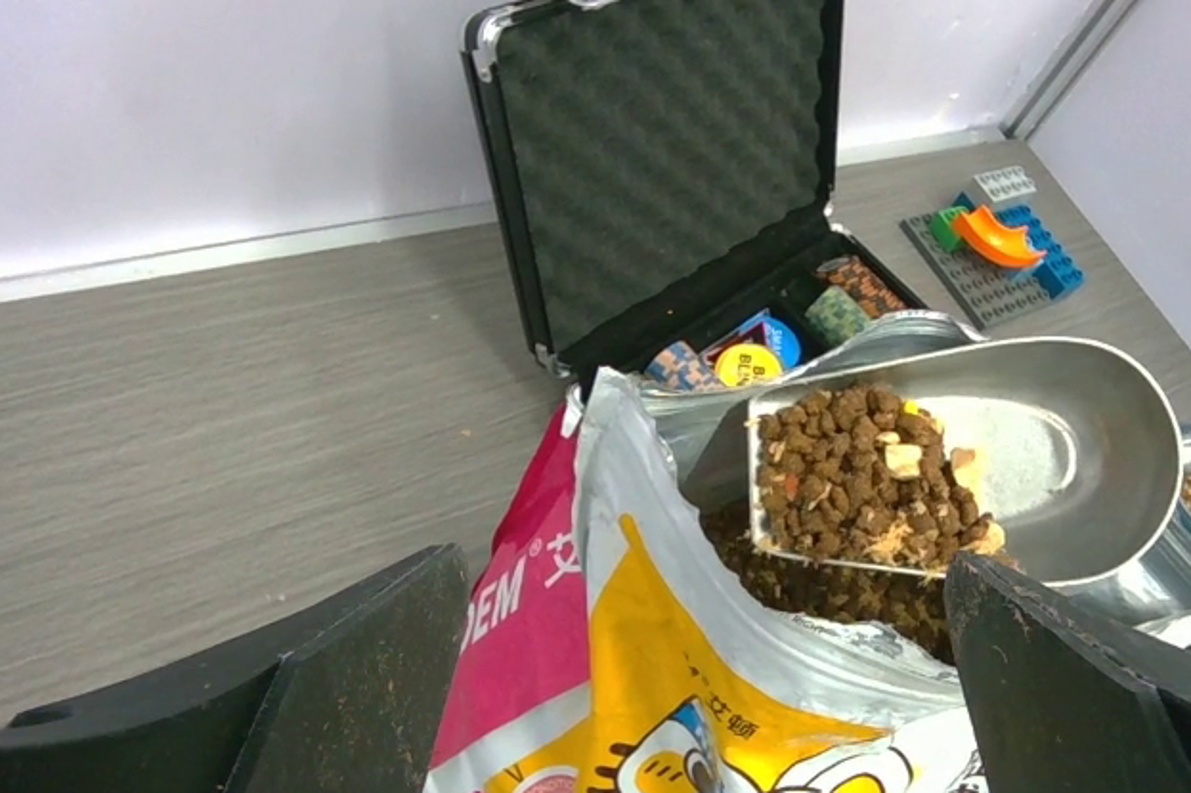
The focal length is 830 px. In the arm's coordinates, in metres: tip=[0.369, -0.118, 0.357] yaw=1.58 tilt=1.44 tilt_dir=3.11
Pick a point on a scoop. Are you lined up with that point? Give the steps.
Scoop: pixel (1054, 402)
Where the gripper would land if lowered straight down: (558, 774)
Gap right in the image ≈ 0.140 m
Gap up in the image ≈ 0.104 m
Image right, in the arm's axes = (cos(yaw), sin(yaw)) = (cos(1.58), sin(1.58)) = (-0.009, 1.000)
Image up, in the arm's axes = (-sin(yaw), cos(yaw)) = (-1.000, -0.009)
Move = gap right × image right + gap up × image up = 0.140 × (-0.009, 1.000) + 0.104 × (-1.000, -0.009) = (-0.105, 0.139) m
Goal = tip + move = (0.369, -0.118) + (-0.105, 0.139) = (0.264, 0.021) m
Distance to move = √((-0.105)² + 0.139²) = 0.174 m
Lined up (within 0.02 m)? 0.174 ≥ 0.02, so no
